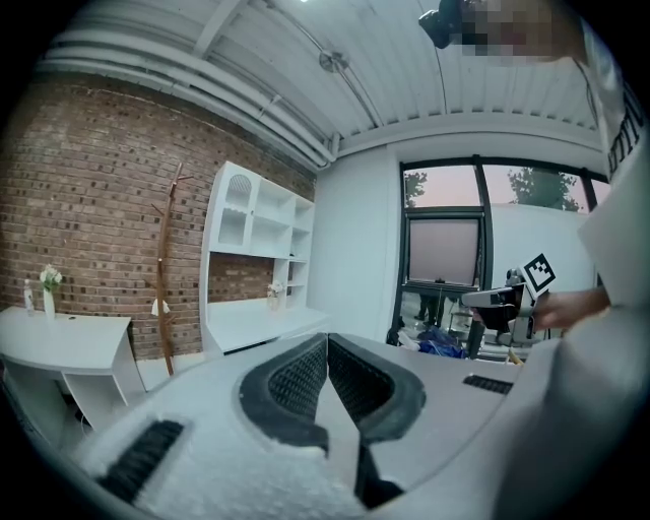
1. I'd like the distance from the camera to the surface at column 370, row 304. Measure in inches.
~61 in
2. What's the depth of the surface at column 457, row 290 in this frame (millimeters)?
~1290 mm
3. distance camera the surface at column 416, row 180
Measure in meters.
~1.60 m
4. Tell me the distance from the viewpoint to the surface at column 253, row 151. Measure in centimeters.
~130 cm
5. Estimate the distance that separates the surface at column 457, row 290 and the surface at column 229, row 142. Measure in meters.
~2.69 m
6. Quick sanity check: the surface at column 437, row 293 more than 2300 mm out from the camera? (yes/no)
no
